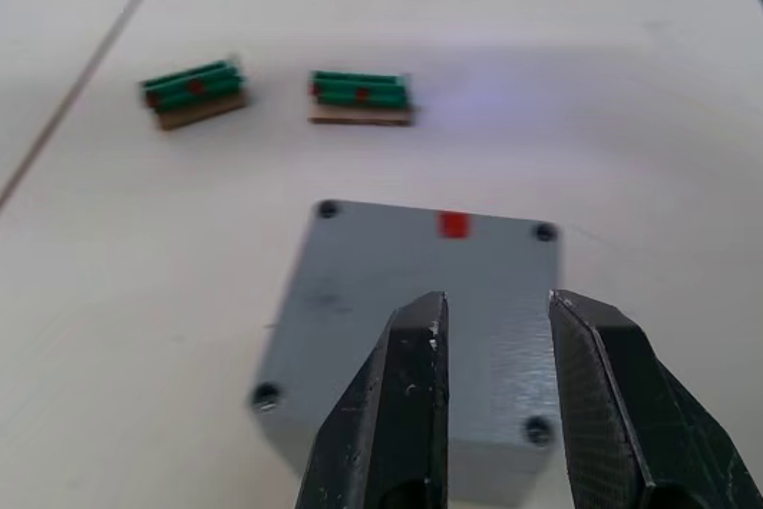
Q: Teleop here, how wide is the green terminal block at (197, 93) so I can set the jaws, in inches? Answer in a sentence.
A: The true width of the green terminal block at (197, 93) is 0.9 inches.
Q: The green terminal block at (197, 93) — real length, in inches? Answer in a sentence.
A: The longest side of the green terminal block at (197, 93) is approximately 1.8 inches.
Q: what depth is the green terminal block at (197, 93) at
Report lengths in inches. Answer in a sentence.
A: In camera coordinates, the green terminal block at (197, 93) has a depth of 10.5 inches.
